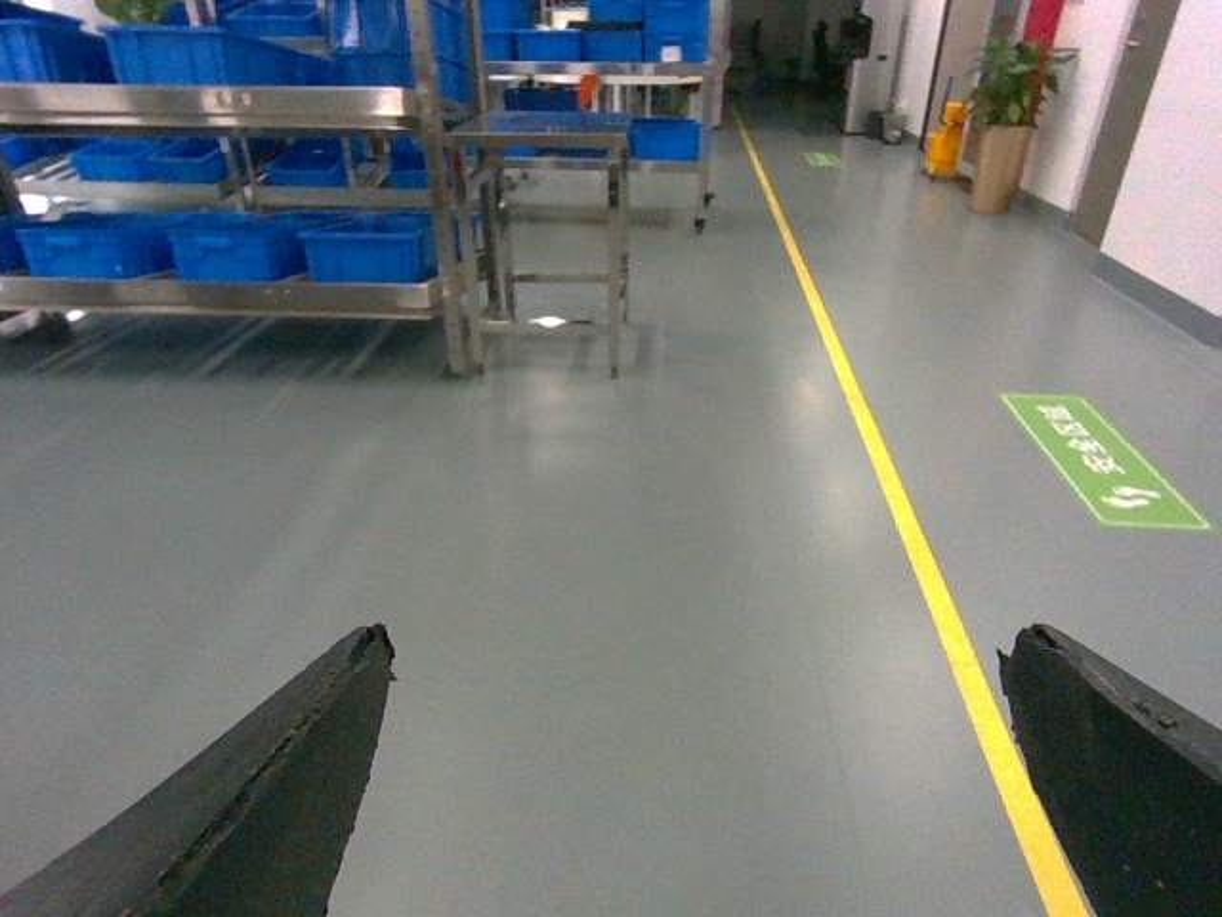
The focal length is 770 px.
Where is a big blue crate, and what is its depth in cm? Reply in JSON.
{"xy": [388, 239], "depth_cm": 228.3}
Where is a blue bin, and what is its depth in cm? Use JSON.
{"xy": [163, 56], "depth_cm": 209.6}
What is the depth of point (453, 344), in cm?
255.4
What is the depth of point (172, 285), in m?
2.359
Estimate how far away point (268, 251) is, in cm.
236.3
